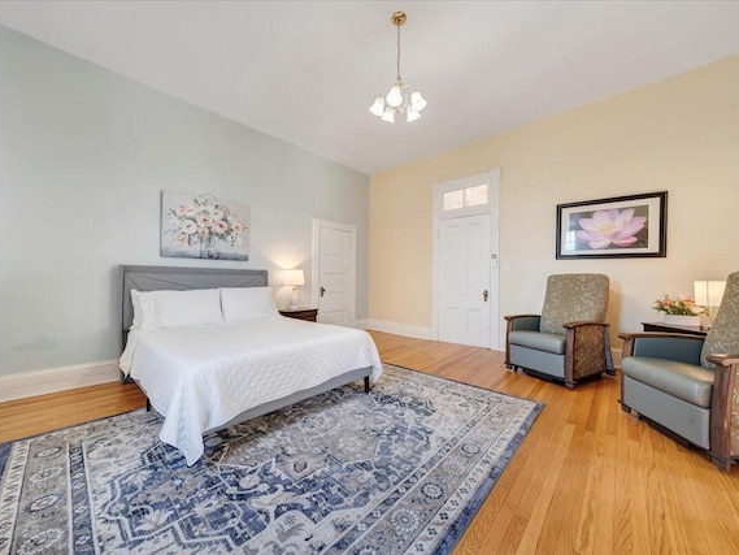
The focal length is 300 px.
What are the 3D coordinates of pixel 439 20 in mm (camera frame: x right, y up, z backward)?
(577, 2103, -2414)

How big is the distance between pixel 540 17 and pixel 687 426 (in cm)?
314

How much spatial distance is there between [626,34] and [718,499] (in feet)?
11.3

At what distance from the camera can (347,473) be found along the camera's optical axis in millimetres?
1649

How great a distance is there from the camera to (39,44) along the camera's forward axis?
277 centimetres

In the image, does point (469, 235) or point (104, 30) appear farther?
point (469, 235)

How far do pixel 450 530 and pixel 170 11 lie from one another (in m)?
3.94

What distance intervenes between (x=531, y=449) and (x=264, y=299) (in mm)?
3027

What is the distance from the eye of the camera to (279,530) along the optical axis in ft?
4.22

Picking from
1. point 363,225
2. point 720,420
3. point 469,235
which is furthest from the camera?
point 363,225

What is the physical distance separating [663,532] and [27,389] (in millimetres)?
4528

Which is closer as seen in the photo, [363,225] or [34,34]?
[34,34]

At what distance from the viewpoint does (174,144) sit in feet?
11.6

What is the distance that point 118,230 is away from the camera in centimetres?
317

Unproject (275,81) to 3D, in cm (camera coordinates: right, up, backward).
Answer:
(-101, 212, -323)

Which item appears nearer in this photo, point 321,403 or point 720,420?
point 720,420

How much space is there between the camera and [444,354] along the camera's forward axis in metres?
4.15

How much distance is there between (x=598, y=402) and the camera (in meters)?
2.56

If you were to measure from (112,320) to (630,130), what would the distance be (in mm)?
6011

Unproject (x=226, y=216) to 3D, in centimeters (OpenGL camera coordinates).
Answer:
(-187, 80, -393)

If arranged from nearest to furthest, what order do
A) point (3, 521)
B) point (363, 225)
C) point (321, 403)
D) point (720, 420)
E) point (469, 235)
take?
point (3, 521), point (720, 420), point (321, 403), point (469, 235), point (363, 225)

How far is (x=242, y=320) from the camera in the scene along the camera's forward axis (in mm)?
3287

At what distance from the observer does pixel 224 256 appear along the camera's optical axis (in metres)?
3.91
